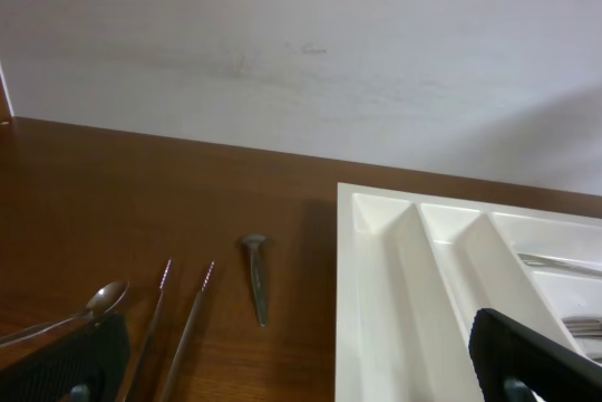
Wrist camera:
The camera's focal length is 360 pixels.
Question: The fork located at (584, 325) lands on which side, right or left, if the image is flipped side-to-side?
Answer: left

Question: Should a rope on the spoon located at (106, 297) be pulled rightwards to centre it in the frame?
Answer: yes

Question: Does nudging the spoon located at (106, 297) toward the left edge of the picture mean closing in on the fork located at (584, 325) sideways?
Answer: no

